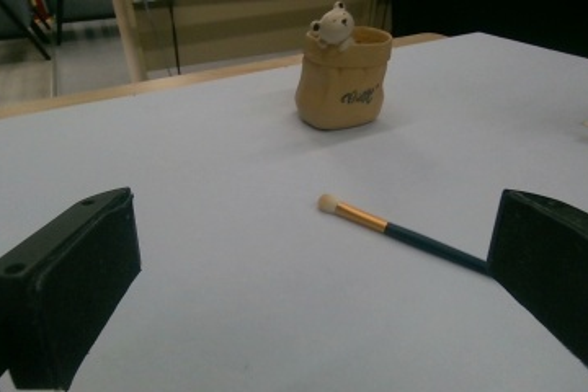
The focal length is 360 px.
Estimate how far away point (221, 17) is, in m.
1.54
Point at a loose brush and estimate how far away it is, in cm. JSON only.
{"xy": [387, 226], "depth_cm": 22.0}
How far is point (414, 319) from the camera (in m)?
0.18
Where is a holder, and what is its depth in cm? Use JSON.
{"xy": [342, 85], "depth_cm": 30.6}
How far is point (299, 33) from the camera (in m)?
1.76
